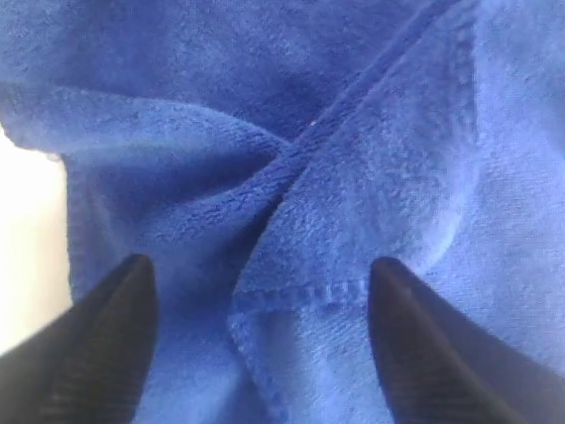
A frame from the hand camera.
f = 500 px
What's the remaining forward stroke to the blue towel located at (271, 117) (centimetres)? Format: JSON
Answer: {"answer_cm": 5.9}
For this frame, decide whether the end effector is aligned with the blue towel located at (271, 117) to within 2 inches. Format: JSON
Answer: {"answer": true}
